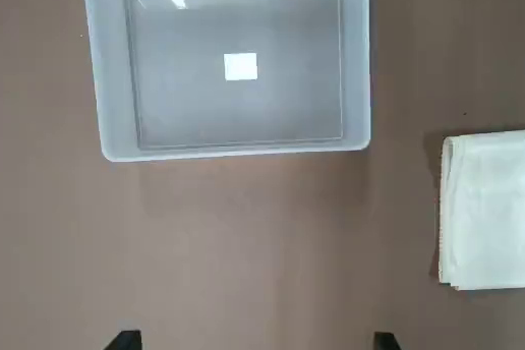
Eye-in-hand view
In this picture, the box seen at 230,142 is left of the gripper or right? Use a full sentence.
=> Relative to the end effector, the box seen at 230,142 falls on the left.
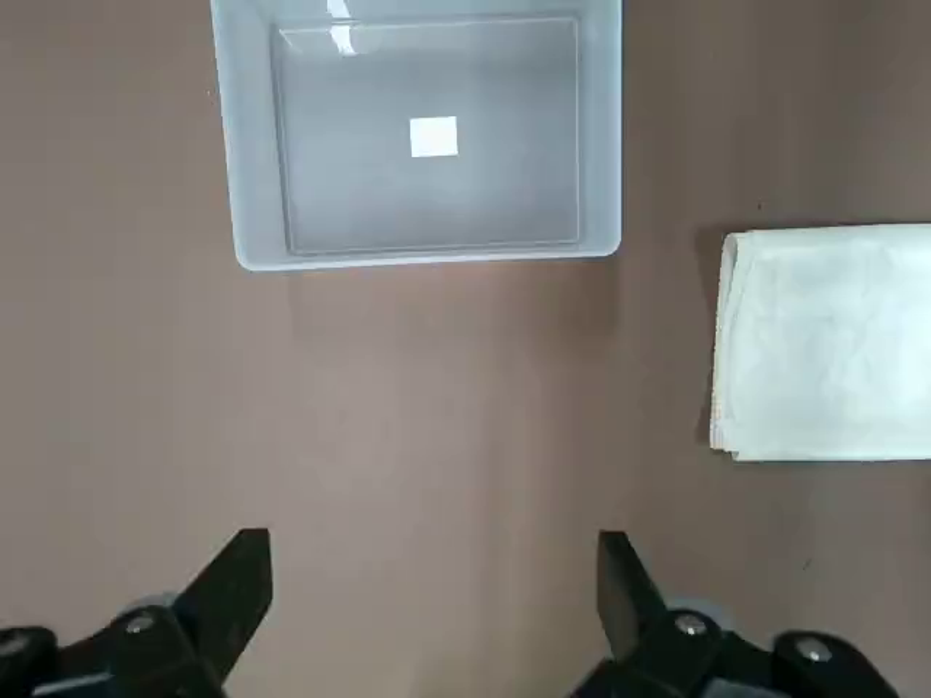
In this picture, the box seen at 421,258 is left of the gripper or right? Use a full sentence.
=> Relative to the end effector, the box seen at 421,258 falls on the left.
